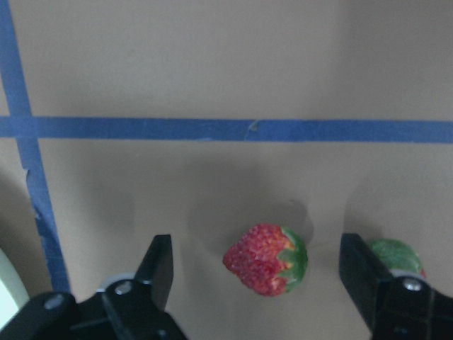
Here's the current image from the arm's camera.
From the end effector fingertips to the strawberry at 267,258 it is 0.02 metres.
